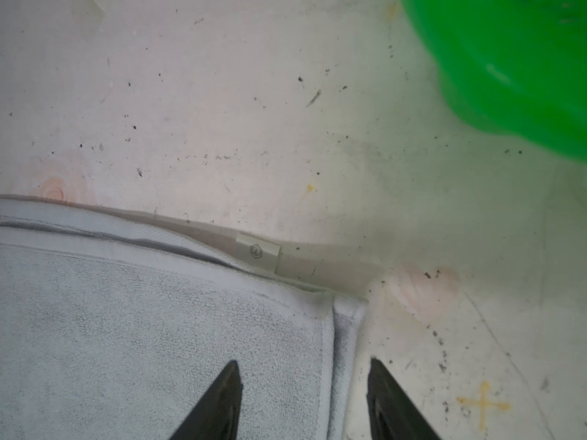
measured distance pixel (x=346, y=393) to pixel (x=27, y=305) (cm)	27.1
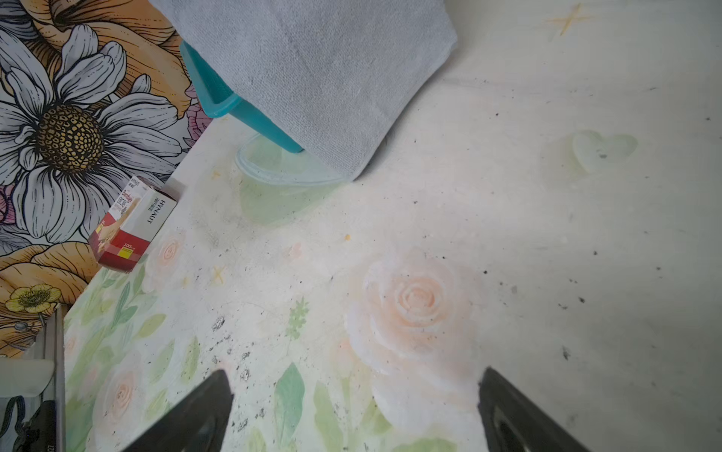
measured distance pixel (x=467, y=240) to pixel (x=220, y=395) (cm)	17.3
